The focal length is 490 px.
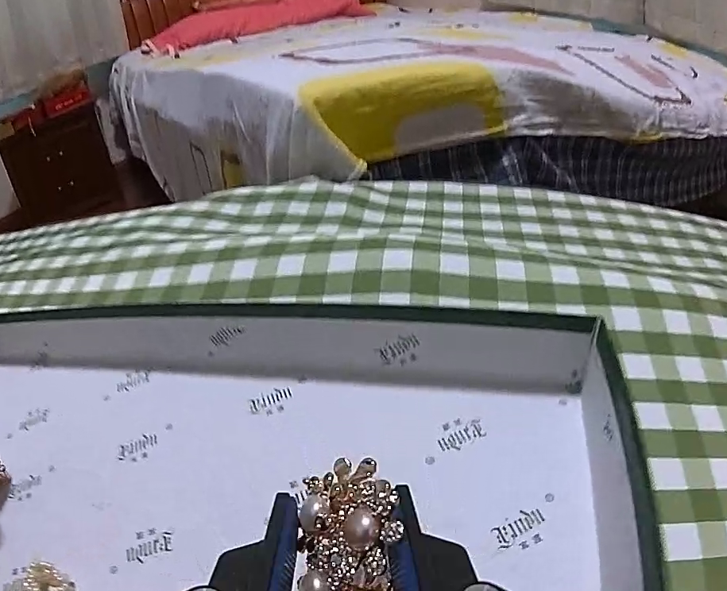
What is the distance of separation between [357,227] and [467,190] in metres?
0.110

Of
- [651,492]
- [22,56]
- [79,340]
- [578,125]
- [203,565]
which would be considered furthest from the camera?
[22,56]

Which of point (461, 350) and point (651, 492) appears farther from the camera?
point (461, 350)

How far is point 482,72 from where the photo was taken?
1.547 ft

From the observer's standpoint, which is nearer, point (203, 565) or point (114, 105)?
point (203, 565)

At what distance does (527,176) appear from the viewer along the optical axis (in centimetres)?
51.9

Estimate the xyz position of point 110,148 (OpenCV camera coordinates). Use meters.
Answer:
(-1.143, -0.729, 1.977)

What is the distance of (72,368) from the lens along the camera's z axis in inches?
8.80

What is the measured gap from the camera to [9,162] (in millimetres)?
1575

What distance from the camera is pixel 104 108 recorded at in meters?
1.933

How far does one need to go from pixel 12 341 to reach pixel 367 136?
0.337 meters

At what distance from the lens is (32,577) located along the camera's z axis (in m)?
0.117

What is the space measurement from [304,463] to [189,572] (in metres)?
0.057

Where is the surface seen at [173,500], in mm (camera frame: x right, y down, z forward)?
(-69, 72, 155)

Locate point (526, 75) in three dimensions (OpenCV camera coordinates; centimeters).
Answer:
(18.6, -26.1, 50.0)

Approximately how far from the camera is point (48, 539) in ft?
0.463

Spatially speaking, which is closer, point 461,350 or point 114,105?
point 461,350

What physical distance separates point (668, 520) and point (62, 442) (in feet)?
0.818

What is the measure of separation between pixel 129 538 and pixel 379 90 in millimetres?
413

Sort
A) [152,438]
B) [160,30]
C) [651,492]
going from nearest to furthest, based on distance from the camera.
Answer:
[651,492]
[152,438]
[160,30]

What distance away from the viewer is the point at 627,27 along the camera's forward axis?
127.0cm

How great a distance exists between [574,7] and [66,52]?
6.816ft

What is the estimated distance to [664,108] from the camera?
2.144 ft
